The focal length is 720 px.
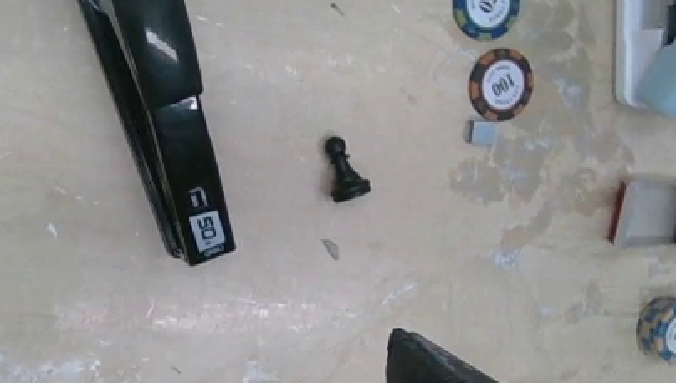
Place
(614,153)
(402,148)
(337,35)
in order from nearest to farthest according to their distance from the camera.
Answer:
(337,35) < (402,148) < (614,153)

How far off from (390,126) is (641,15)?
0.160 m

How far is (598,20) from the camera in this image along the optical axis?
442mm

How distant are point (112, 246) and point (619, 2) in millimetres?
314

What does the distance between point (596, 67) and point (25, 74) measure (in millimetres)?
318

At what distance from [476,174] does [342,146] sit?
9.0cm

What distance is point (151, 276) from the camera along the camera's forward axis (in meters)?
0.352

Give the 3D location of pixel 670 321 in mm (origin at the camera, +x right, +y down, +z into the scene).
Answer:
(202, 82, 482)

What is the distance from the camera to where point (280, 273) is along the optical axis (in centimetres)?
38.2

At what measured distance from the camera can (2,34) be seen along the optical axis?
30.5cm

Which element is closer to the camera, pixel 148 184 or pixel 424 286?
pixel 148 184

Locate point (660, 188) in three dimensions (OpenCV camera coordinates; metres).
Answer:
(0.192, -0.001, 0.476)

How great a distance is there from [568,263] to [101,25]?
0.307 metres

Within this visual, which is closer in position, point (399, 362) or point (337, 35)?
point (399, 362)

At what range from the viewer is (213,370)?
1.226 feet

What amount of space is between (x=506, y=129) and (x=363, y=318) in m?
0.133

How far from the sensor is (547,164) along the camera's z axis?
443 millimetres

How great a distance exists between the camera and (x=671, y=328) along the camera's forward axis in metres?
0.482

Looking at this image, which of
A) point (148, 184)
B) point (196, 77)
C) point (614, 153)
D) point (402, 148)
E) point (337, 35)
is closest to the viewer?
point (196, 77)

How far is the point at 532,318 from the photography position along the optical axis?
1.501ft

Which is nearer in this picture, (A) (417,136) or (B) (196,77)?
(B) (196,77)

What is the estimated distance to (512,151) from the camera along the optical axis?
432mm

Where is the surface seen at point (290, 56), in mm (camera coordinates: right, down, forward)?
(-25, -68, 366)
